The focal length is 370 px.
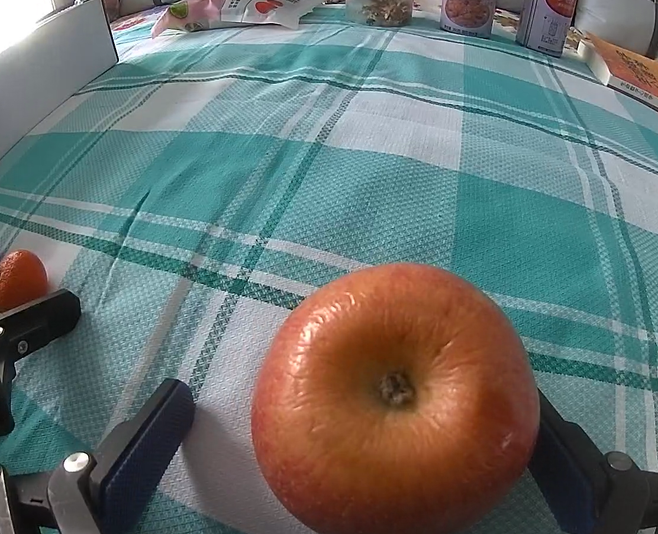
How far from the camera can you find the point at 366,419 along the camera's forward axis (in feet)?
0.21

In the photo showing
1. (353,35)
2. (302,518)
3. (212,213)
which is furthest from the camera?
(353,35)

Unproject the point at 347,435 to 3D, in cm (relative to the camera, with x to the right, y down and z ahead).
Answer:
(0.3, 3.2, 6.3)

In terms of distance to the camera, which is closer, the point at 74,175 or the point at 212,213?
the point at 212,213

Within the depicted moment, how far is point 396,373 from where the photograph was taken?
7.1 cm

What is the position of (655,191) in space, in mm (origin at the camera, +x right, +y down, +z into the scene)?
(220, -54, 169)

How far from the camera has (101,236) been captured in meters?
0.16

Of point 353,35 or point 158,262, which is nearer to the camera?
point 158,262

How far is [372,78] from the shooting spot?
0.810 feet

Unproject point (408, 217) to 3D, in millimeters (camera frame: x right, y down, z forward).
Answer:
(34, -22, 154)

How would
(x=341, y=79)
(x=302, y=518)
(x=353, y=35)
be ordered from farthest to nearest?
(x=353, y=35), (x=341, y=79), (x=302, y=518)

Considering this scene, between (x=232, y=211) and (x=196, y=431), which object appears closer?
(x=196, y=431)

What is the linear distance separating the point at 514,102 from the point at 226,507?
0.973 ft

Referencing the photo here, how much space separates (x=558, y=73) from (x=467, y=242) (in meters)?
0.31

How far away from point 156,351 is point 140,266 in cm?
4.4

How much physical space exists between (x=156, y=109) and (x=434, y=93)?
0.684 ft

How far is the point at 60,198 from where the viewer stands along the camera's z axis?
0.18 metres

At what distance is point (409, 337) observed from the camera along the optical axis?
72 millimetres

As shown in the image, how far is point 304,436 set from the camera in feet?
0.21

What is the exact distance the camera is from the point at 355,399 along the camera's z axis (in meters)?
0.07

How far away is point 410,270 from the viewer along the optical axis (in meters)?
0.08

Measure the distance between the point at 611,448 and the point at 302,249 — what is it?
14.1cm

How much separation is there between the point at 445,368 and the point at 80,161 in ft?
0.87
